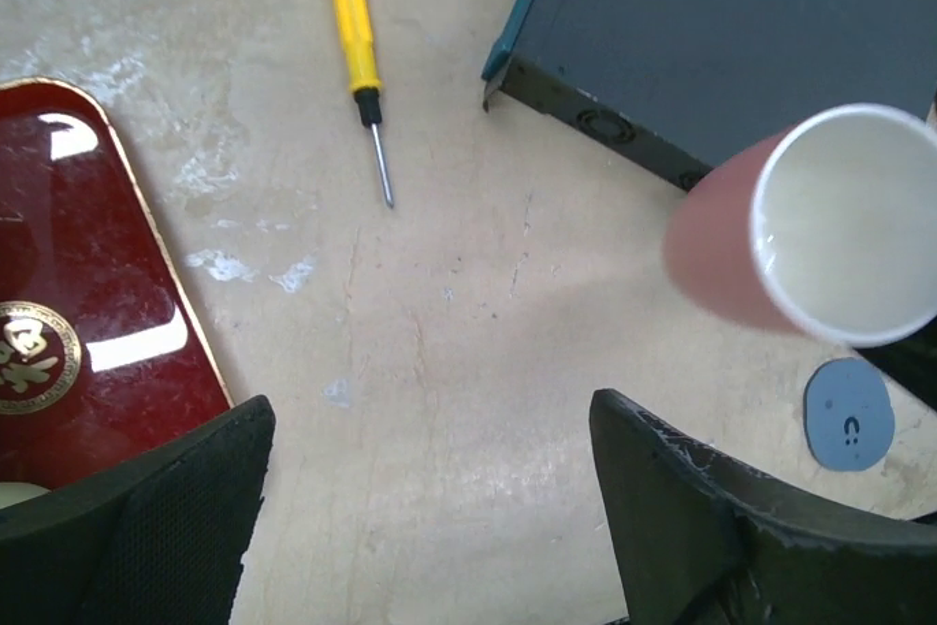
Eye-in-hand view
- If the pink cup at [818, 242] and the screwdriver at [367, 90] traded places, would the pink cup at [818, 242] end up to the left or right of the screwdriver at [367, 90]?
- left
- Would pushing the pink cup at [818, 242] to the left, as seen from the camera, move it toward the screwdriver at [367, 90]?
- yes
